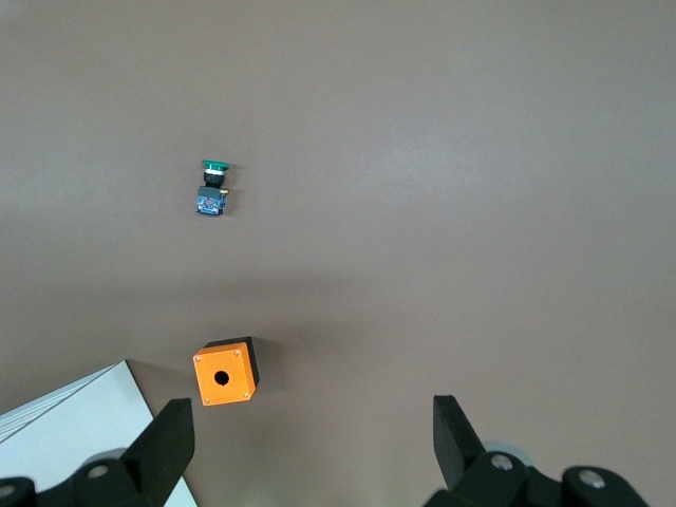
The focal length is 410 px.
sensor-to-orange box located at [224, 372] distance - 0.592 meters
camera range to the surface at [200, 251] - 0.635 meters
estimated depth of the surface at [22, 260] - 0.646 meters
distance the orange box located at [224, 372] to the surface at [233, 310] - 0.098 meters
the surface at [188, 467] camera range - 0.677 meters
